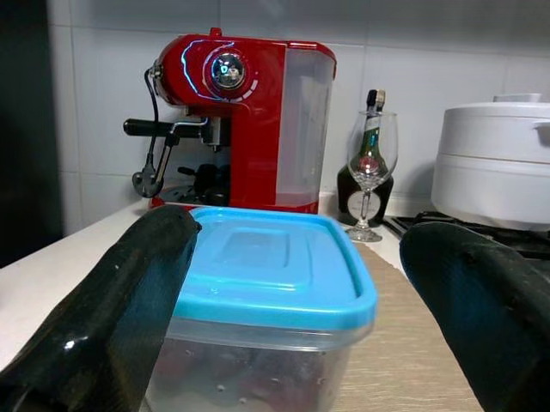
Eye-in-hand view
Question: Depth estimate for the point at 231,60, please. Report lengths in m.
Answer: approximately 0.451 m

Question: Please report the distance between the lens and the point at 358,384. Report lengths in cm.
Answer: approximately 20.9 cm

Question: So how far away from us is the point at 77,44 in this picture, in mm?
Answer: approximately 655 mm

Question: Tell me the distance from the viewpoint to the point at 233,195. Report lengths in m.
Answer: approximately 0.493 m

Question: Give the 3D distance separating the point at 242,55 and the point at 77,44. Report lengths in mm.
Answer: approximately 403 mm

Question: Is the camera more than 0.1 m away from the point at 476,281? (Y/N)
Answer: N

